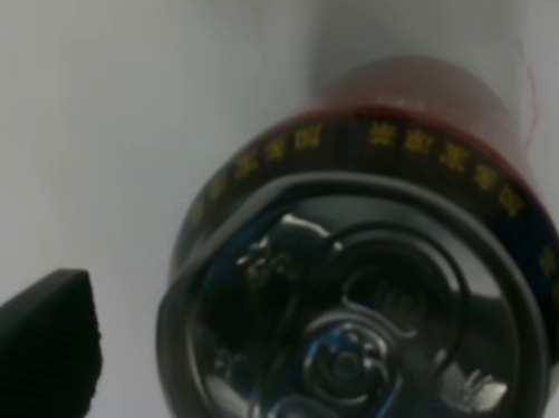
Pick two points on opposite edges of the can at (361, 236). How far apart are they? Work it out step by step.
Real size ≈ 5.7 cm
Opposite edges: (179, 236), (558, 236)
Size in the image = 558 - 179 = 379 px
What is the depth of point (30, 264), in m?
0.223
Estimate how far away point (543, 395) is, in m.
0.095
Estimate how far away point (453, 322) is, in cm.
9.1
